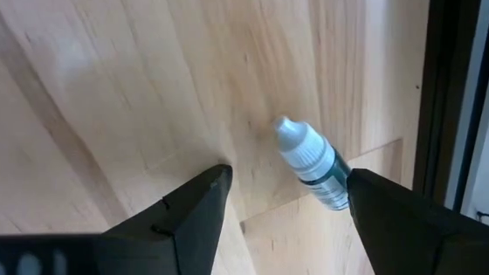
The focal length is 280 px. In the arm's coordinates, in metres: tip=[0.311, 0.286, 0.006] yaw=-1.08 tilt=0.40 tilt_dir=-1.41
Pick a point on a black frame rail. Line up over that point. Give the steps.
Black frame rail: pixel (456, 81)
Going straight down, the gripper lands at: (286, 175)
Error right in the picture ≈ 0.068 m
Error up in the picture ≈ 0.033 m
Picture right, in the arm's axes = (cos(yaw), sin(yaw)) = (cos(-1.08), sin(-1.08)) = (0.471, -0.882)
Picture up, in the arm's axes = (-sin(yaw), cos(yaw)) = (0.882, 0.471)
Move = error right · picture right + error up · picture up = 0.068 · (0.471, -0.882) + 0.033 · (0.882, 0.471) = (0.061, -0.044) m
Target = tip + move = (0.311, 0.286) + (0.061, -0.044) = (0.372, 0.242) m
Distance to move = √(0.061² + (-0.044)²) = 0.075 m
Lined up before the move (within 0.02 m)? 0.075 ≥ 0.02, so no
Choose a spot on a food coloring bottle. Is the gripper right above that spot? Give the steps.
Food coloring bottle: pixel (316, 166)
Going straight down, the gripper lands at: (286, 175)
Error right in the picture ≈ 0.003 m
Error up in the picture ≈ 0.013 m
Picture right, in the arm's axes = (cos(yaw), sin(yaw)) = (cos(-1.08), sin(-1.08)) = (0.471, -0.882)
Picture up, in the arm's axes = (-sin(yaw), cos(yaw)) = (0.882, 0.471)
Move = error right · picture right + error up · picture up = 0.003 · (0.471, -0.882) + 0.013 · (0.882, 0.471) = (0.013, 0.003) m
Target = tip + move = (0.311, 0.286) + (0.013, 0.003) = (0.324, 0.289) m
Distance to move = √(0.013² + 0.003²) = 0.013 m
Lined up (within 0.02 m)? 0.013 < 0.02, so yes
